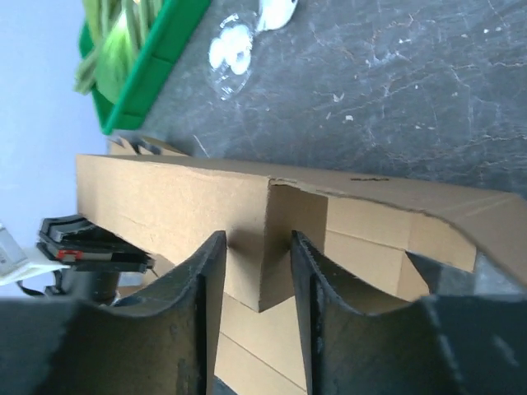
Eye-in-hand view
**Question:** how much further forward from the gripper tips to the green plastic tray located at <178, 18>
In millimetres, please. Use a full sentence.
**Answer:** The fingertips would draw level with the green plastic tray located at <178, 18> after a forward move of 386 millimetres.

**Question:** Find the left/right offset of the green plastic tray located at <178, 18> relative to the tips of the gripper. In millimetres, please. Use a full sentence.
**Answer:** Compared with the fingertips, the green plastic tray located at <178, 18> sits off to the side by 107 millimetres left.

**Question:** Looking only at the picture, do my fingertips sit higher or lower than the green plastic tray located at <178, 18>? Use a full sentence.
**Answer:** In the picture, the fingertips appear lower than the green plastic tray located at <178, 18>.

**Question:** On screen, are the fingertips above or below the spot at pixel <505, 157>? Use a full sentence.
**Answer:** In the photo, the fingertips are below the spot at pixel <505, 157>.

